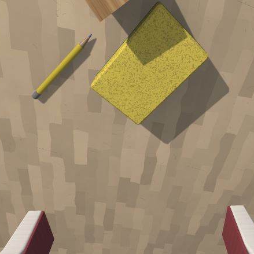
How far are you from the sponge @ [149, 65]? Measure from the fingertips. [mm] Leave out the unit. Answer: 174
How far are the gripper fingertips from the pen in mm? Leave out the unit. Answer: 220
